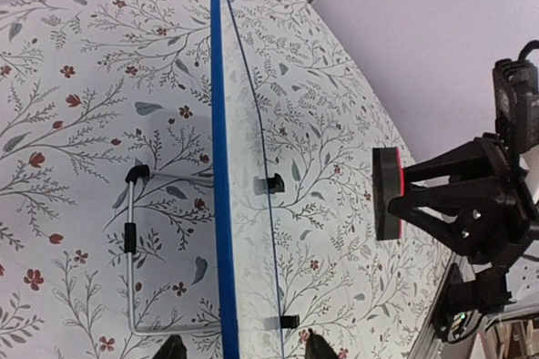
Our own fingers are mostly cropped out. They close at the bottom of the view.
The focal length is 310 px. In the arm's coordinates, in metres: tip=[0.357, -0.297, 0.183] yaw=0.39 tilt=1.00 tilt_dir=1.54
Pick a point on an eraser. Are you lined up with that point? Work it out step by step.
Eraser: pixel (389, 193)
Going straight down, the gripper lands at: (238, 347)
Error right in the picture ≈ 0.117 m
Error up in the picture ≈ 0.086 m
Picture right, in the arm's axes = (cos(yaw), sin(yaw)) = (cos(0.39), sin(0.39)) = (0.925, 0.380)
Picture up, in the arm's axes = (-sin(yaw), cos(yaw)) = (-0.380, 0.925)
Move = error right · picture right + error up · picture up = 0.117 · (0.925, 0.380) + 0.086 · (-0.380, 0.925) = (0.076, 0.124) m
New position = tip + move = (0.357, -0.297) + (0.076, 0.124) = (0.433, -0.173) m
Length of the move = √(0.076² + 0.124²) = 0.145 m
Lined up (within 0.02 m)? 0.145 ≥ 0.02, so no
